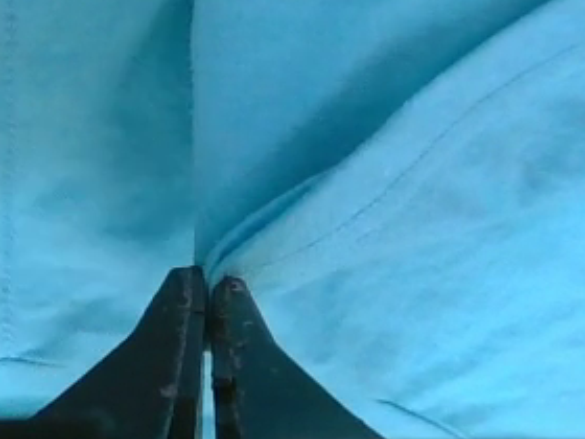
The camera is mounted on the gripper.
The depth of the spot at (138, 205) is 18.0 cm.
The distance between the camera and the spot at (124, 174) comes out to 17.6 cm.
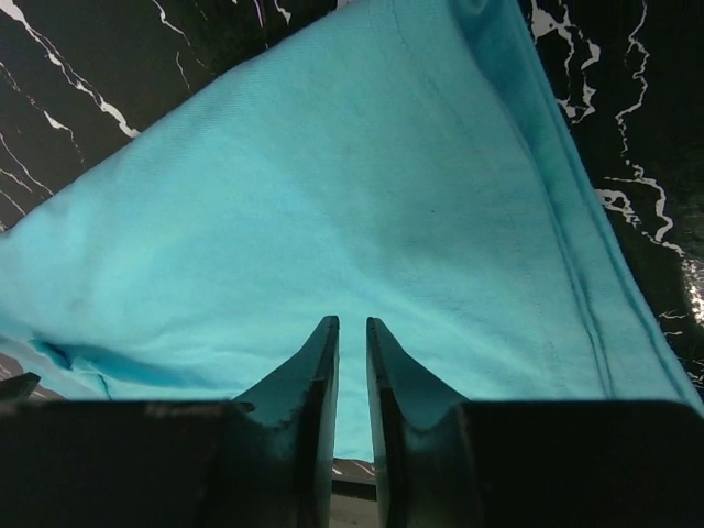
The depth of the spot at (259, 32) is 12.6 cm.
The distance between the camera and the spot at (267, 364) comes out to 26.8 cm.
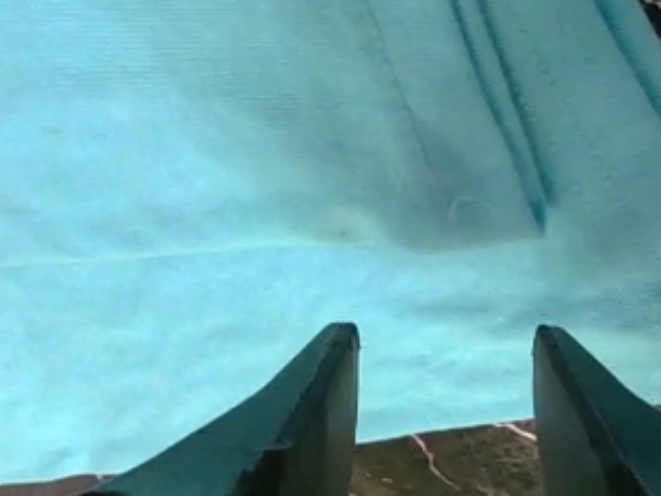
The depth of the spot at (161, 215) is 17.9 cm.
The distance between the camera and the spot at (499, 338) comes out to 17.7 cm.
